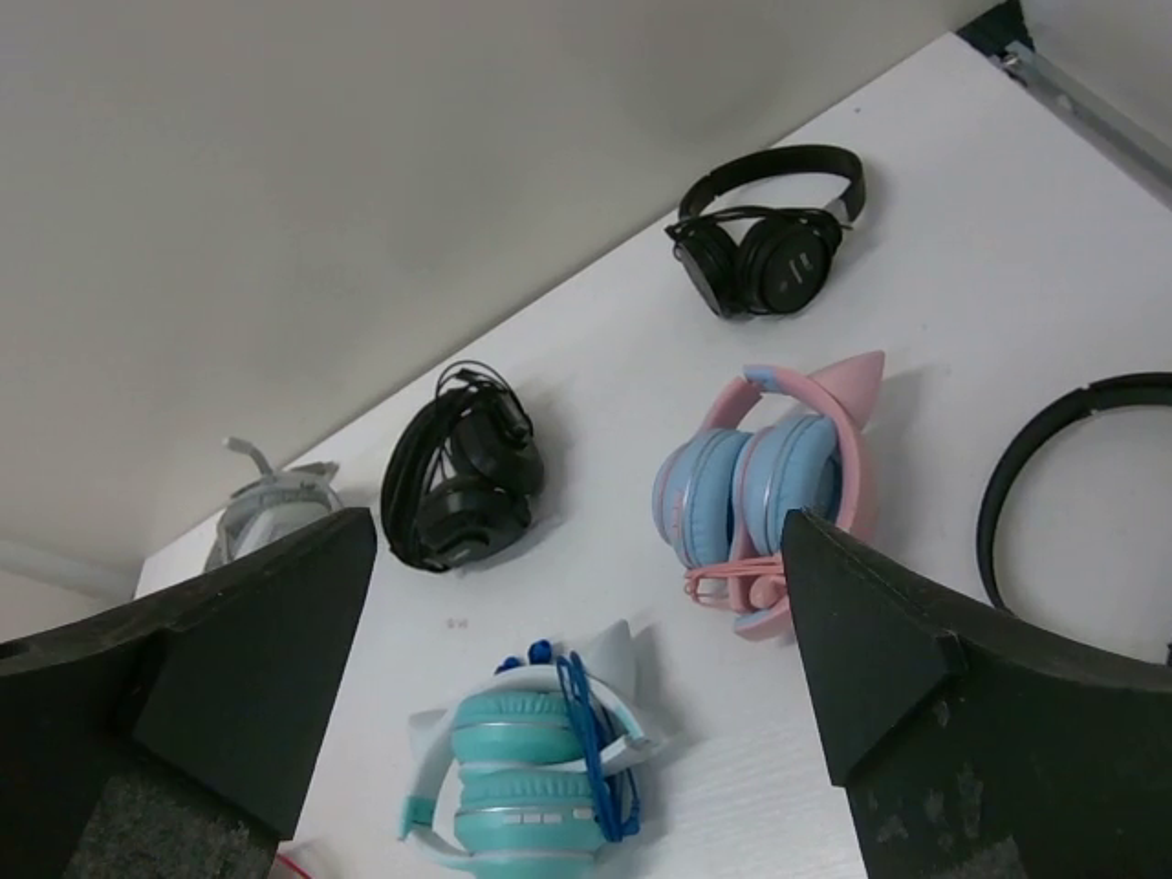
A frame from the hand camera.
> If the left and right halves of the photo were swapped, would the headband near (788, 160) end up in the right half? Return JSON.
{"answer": "no"}
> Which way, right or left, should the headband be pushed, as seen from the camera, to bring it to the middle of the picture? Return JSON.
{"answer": "left"}
